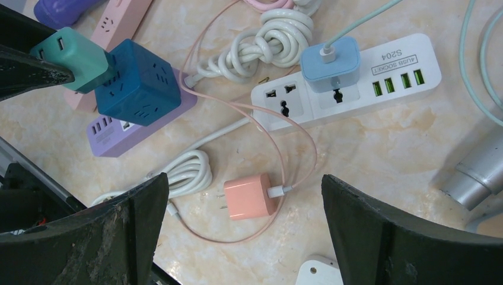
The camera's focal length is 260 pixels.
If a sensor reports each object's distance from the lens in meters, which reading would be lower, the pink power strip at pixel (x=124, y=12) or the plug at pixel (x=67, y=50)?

the plug

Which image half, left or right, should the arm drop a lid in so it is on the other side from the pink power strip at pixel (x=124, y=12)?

right

